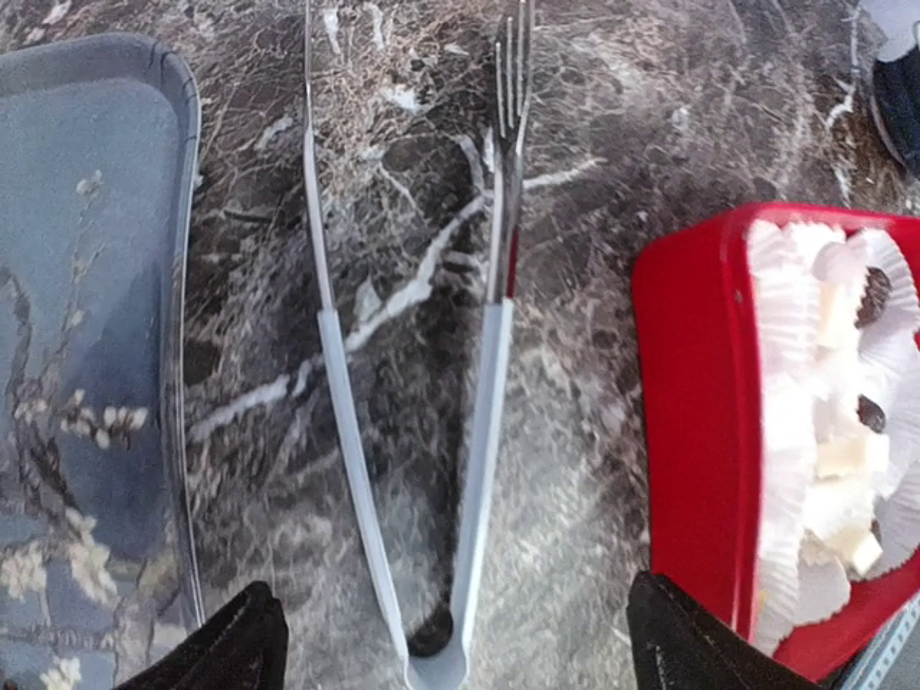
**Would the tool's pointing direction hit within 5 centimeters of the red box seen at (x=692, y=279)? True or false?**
false

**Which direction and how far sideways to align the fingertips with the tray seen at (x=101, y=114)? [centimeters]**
12.7 centimeters to the left

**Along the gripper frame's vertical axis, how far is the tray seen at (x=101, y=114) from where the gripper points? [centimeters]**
10.9 centimeters up

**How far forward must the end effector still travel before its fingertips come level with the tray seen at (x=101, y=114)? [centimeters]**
9.2 centimeters

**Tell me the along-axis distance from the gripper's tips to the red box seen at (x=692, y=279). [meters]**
0.074 meters

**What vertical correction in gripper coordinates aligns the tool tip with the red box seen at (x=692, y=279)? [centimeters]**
4.9 centimeters up

